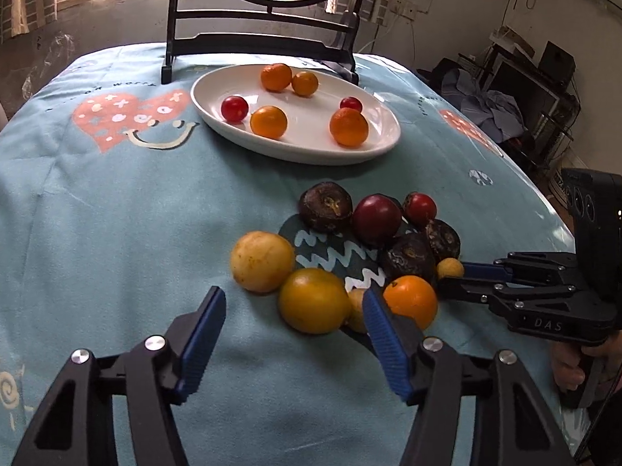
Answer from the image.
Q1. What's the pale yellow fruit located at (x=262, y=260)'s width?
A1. 3.6 cm

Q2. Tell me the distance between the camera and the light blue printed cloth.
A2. 15.5 cm

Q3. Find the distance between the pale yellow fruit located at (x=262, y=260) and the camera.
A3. 15.0 cm

